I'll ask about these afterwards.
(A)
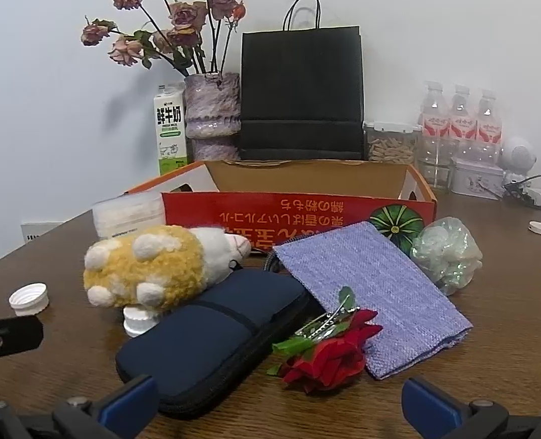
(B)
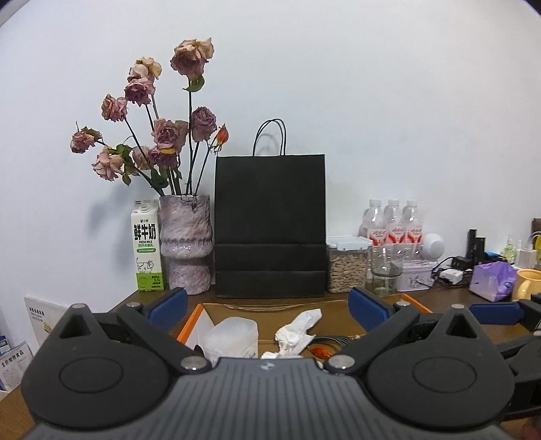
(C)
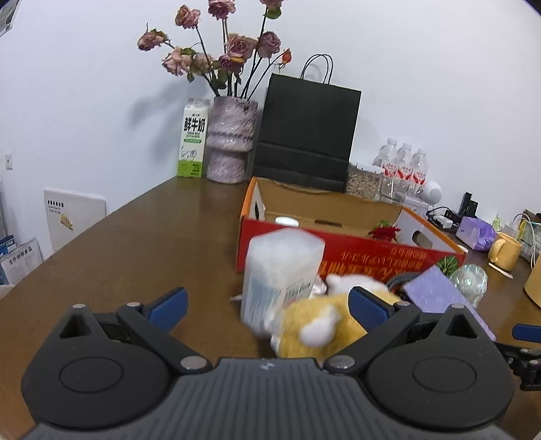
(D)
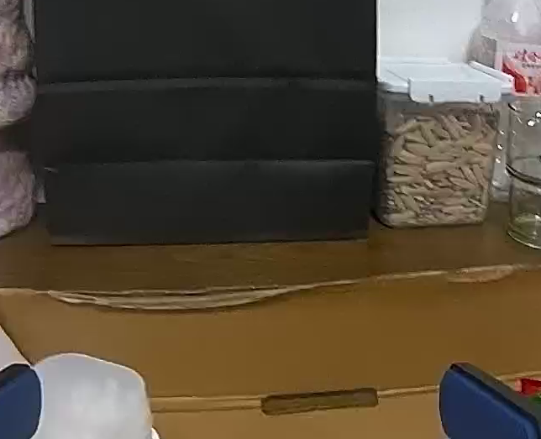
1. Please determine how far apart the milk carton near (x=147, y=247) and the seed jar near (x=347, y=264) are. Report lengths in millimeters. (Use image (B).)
roughly 489 mm
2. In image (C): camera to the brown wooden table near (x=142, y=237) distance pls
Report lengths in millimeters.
roughly 336 mm
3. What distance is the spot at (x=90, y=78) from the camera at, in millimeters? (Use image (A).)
roughly 985 mm
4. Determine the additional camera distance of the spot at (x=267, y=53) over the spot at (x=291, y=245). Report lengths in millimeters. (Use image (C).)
roughly 303 mm
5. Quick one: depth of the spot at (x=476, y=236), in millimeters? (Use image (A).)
roughly 444 mm
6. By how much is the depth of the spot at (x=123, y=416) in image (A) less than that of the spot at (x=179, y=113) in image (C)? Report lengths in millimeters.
633 mm
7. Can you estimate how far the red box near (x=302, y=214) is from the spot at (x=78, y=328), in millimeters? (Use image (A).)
roughly 226 mm
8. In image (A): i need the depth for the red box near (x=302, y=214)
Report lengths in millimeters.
roughly 355 mm
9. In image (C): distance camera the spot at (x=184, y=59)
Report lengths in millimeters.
roughly 481 mm
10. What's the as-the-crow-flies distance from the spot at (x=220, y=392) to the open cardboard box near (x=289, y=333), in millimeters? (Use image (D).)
roughly 47 mm
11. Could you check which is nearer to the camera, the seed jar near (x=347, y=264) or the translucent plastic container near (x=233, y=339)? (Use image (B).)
the translucent plastic container
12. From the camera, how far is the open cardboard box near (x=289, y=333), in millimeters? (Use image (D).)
roughly 292 mm
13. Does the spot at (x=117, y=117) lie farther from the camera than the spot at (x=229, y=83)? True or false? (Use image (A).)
true
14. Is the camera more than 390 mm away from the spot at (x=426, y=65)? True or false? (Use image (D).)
true
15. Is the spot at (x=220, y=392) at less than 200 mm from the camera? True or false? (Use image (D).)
false
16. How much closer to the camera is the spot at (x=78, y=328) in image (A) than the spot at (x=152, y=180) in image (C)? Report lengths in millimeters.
537 mm
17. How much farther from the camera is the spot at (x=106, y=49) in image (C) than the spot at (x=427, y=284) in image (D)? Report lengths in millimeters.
334 mm
